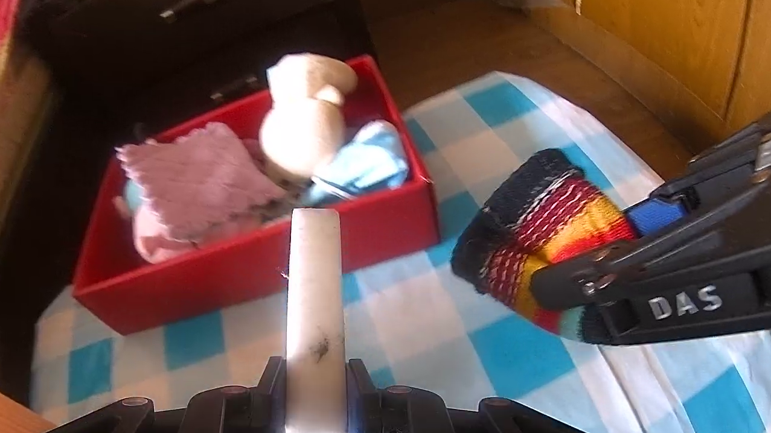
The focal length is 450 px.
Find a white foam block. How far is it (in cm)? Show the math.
Pixel: (314, 306)
Edge pixels: (285, 340), (344, 339)
Size in pixels = sqrt((344 - 285)**2 + (340 - 339)**2) = 59 px
True size ~ 2.0 cm
Depth = focal length * true size / size in pixels = 450 * 2.0 / 59 = 15.3 cm
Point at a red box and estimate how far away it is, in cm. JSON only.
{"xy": [260, 269], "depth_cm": 33.1}
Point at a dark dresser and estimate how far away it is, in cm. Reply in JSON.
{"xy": [200, 16], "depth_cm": 66.5}
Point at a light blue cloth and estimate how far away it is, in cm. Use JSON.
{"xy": [369, 161], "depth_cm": 31.3}
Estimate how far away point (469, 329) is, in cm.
29.3
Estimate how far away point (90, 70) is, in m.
0.688
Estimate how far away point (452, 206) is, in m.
0.354
